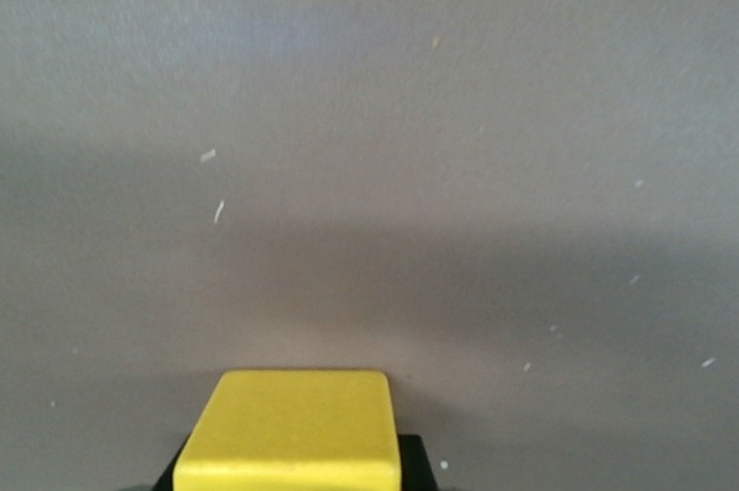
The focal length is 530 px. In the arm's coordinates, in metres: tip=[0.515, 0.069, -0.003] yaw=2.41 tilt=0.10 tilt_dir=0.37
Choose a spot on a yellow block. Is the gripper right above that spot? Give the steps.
Yellow block: at (287, 474)
Going straight down, the gripper lands at: (308, 463)
Error right in the image ≈ 0.001 m
Error up in the image ≈ 0.025 m (as if seen from straight overhead; perspective puts the point's pixel below the landing spot)
Image right, in the arm's axes = (cos(yaw), sin(yaw)) = (cos(2.41), sin(2.41)) = (-0.744, 0.668)
Image up, in the arm's axes = (-sin(yaw), cos(yaw)) = (-0.668, -0.744)
Move = error right × image right + error up × image up = 0.001 × (-0.744, 0.668) + 0.025 × (-0.668, -0.744) = (-0.017, -0.018) m
Target = tip + move = (0.515, 0.069) + (-0.017, -0.018) = (0.498, 0.051) m
Length of the move = √((-0.017)² + (-0.018)²) = 0.025 m
Lined up (within 0.02 m)? 0.025 ≥ 0.02, so no
